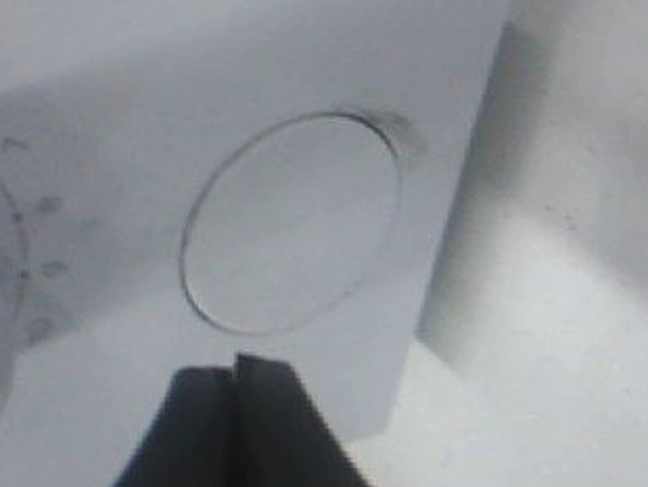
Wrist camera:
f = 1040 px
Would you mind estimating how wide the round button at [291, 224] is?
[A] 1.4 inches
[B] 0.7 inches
A
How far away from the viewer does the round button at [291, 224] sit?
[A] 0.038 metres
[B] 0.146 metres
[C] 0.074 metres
B
